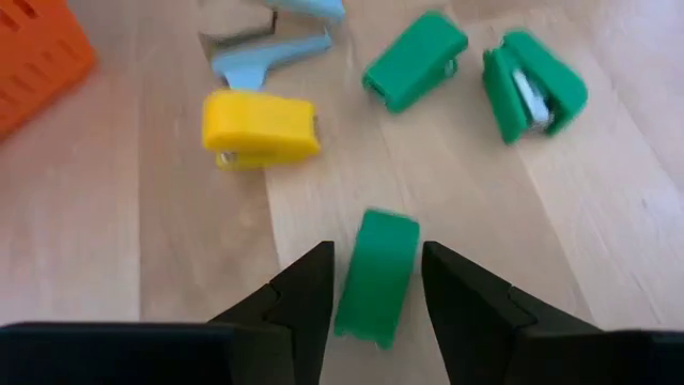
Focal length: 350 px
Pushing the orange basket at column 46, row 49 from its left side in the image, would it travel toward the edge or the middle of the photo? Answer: the middle
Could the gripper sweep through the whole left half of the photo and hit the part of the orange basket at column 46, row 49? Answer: yes
